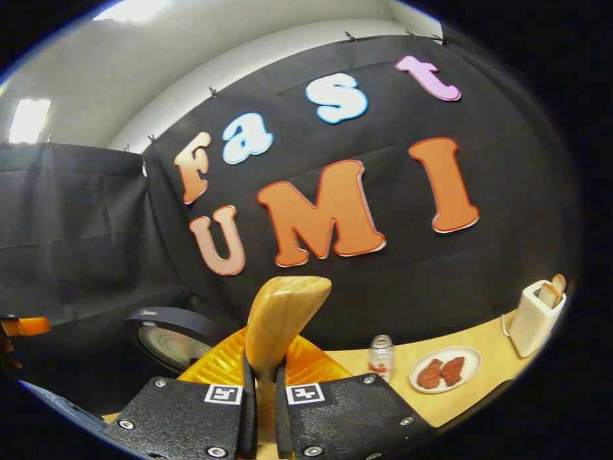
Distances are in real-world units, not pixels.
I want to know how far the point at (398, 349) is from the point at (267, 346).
About 0.677m.
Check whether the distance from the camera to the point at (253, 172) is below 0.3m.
No.
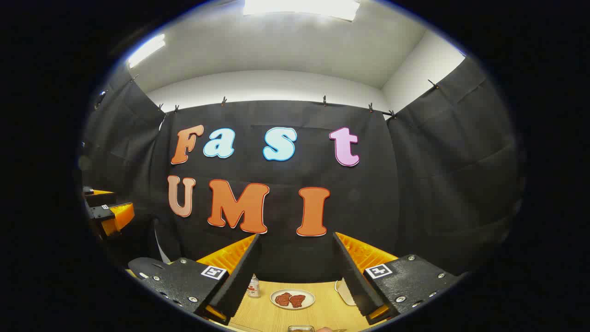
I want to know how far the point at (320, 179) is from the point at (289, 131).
About 0.385m.
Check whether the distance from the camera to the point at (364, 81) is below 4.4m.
Yes.
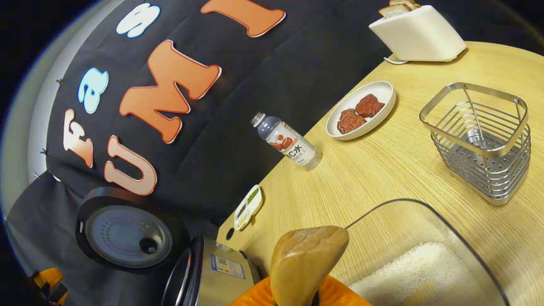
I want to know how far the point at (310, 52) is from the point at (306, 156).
About 0.428m.
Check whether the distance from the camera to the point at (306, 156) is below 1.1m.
Yes.
